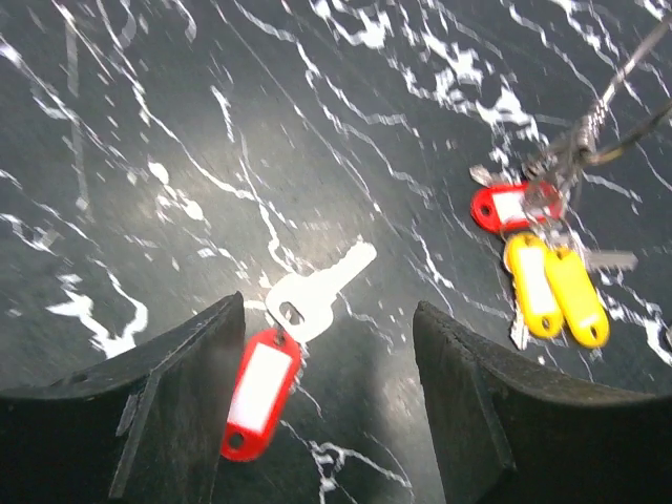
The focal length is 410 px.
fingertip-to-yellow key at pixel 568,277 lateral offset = 0.113 m to the right
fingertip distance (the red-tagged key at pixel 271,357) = 0.030 m
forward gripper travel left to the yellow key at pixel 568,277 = 0.033 m
